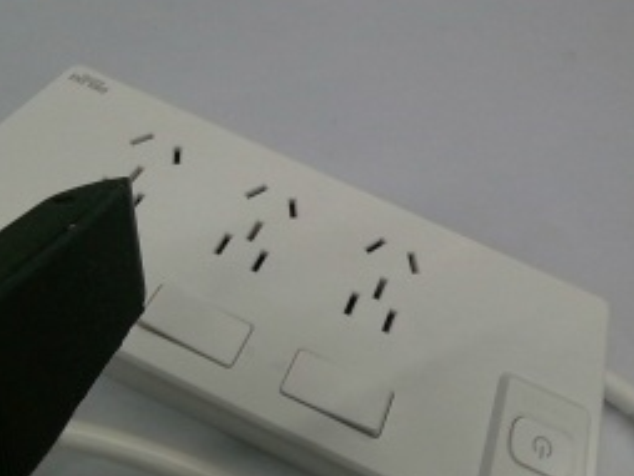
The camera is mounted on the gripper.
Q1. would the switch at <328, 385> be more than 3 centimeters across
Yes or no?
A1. No.

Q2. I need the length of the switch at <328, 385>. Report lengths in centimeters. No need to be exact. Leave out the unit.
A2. 3

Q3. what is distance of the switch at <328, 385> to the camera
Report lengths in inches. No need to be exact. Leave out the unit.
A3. 6

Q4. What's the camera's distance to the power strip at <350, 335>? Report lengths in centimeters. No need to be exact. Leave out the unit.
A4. 16

